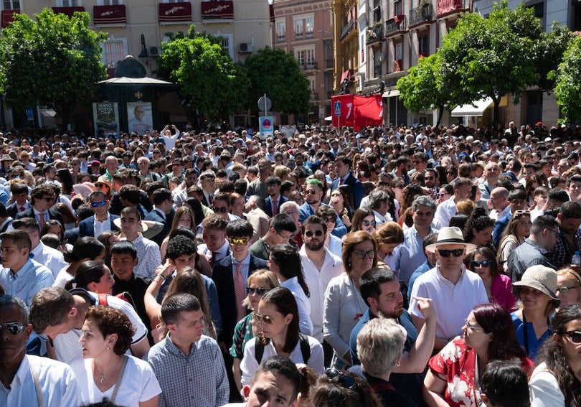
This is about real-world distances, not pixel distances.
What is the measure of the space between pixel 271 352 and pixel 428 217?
3.09 metres

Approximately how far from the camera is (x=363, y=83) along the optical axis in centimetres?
4659

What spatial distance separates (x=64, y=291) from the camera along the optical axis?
12.0 feet

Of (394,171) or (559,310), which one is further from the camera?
(394,171)

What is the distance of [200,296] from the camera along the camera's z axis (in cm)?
428

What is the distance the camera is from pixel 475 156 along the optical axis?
14167 millimetres

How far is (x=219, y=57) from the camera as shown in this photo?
117 feet

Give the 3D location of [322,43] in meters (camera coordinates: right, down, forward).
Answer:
(3.35, -16.80, 67.28)

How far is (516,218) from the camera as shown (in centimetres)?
625

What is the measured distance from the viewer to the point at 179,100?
129ft

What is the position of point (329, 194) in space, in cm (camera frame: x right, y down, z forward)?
(60, -14, 977)

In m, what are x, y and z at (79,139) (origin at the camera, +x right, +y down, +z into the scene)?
(-8.09, -2.45, 24.26)

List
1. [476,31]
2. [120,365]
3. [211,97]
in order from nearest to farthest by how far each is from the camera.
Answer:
1. [120,365]
2. [476,31]
3. [211,97]

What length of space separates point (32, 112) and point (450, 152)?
108ft

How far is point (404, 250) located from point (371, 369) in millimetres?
3306

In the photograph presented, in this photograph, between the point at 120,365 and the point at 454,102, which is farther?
the point at 454,102

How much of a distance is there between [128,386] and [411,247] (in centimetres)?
383

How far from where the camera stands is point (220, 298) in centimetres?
529

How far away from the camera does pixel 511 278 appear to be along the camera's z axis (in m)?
5.63

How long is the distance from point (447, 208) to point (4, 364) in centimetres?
595

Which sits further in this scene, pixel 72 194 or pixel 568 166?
pixel 568 166

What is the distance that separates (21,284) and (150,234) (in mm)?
1863

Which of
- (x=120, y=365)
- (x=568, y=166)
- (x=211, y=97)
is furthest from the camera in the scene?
(x=211, y=97)
